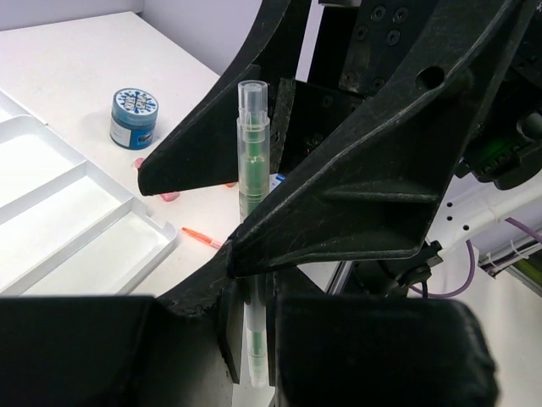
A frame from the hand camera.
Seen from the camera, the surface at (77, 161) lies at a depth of 45 cm.
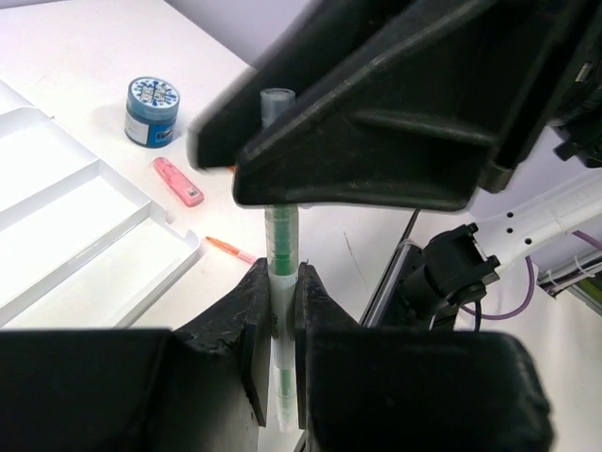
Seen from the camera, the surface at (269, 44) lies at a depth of 74 cm.
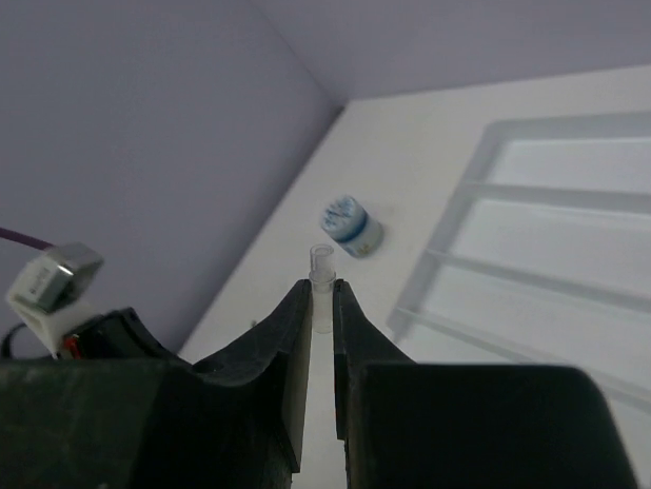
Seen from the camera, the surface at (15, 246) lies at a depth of 65 cm.
